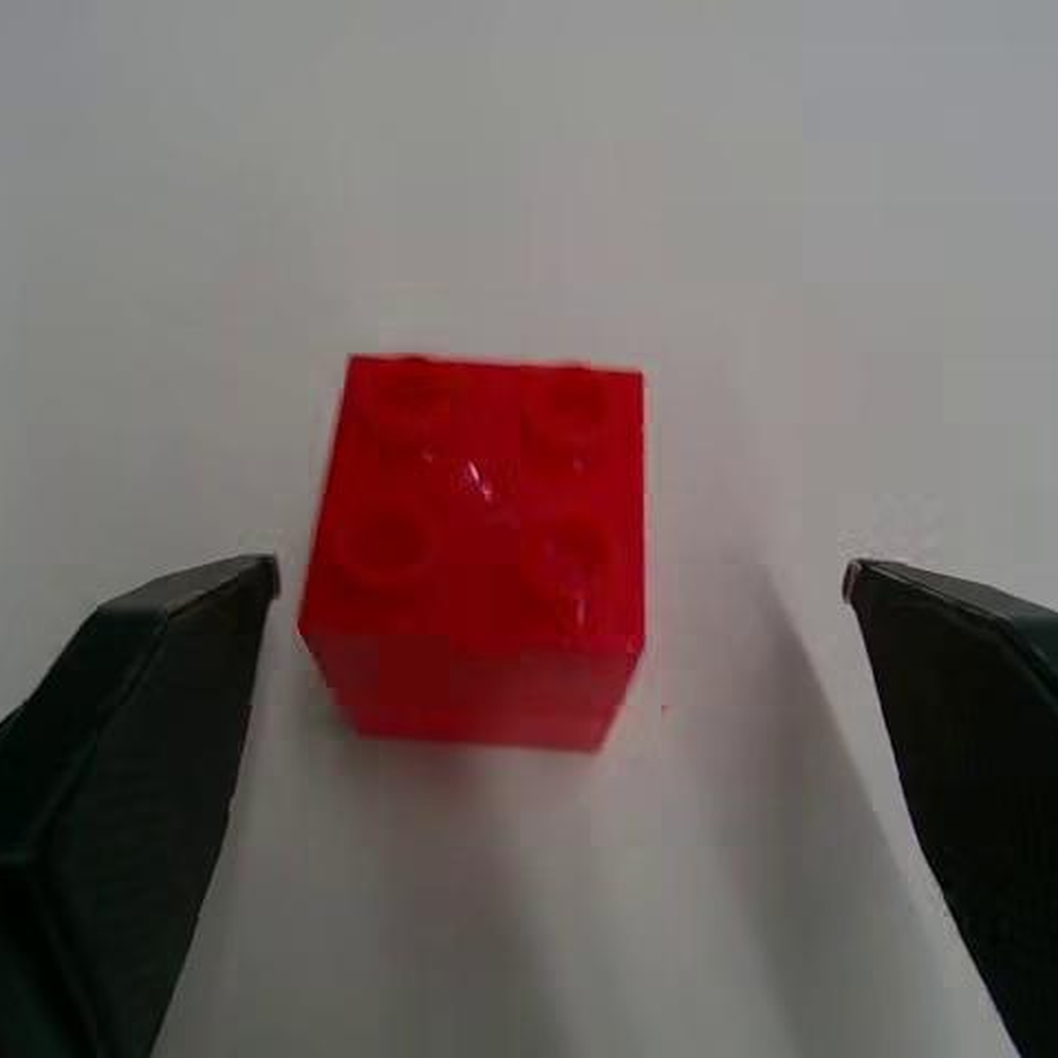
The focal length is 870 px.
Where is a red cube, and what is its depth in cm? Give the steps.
Pixel: (479, 549)
Endpoints: (314, 541), (644, 563)
Span in the image = sqrt((644 - 314)^2 + (563 - 541)^2) = 331 px
Actual span: about 3.2 cm
Depth = focal length * actual span / span in the image = 870 * 3.2 / 331 = 8.4 cm
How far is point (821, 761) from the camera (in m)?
0.11
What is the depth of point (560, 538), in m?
0.09
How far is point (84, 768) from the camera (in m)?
0.06
